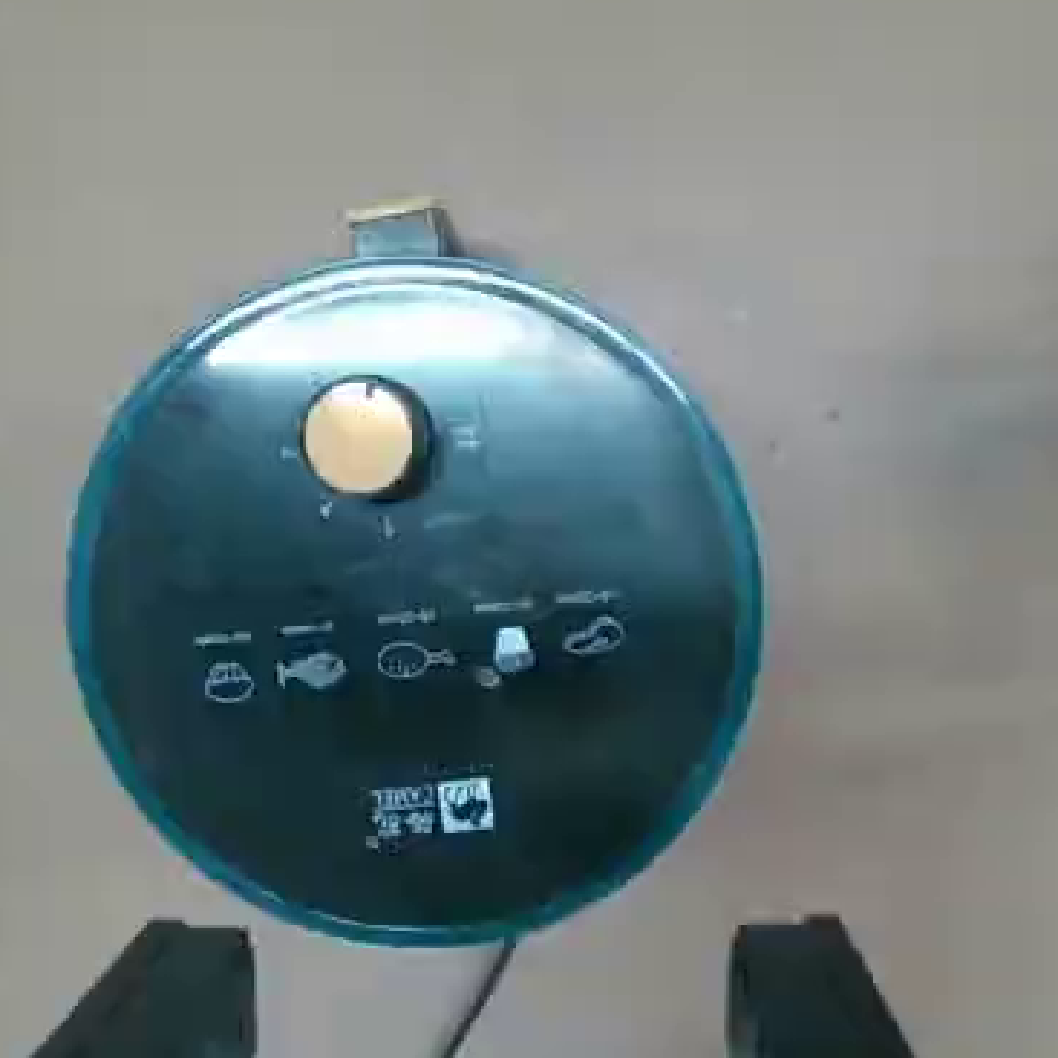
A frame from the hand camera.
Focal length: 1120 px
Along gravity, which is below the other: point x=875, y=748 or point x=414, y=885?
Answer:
Point x=875, y=748.
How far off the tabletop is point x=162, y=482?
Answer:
10.5 in.
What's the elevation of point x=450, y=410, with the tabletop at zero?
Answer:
10.5 in.
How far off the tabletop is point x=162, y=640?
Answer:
10.5 in.
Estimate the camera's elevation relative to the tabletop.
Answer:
23.3 in.
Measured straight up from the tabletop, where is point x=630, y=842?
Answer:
10.4 in.
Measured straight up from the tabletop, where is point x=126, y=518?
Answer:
10.4 in.
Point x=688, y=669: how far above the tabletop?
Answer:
10.4 in.
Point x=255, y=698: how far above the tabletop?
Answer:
10.5 in.
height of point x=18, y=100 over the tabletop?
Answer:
0.0 in.
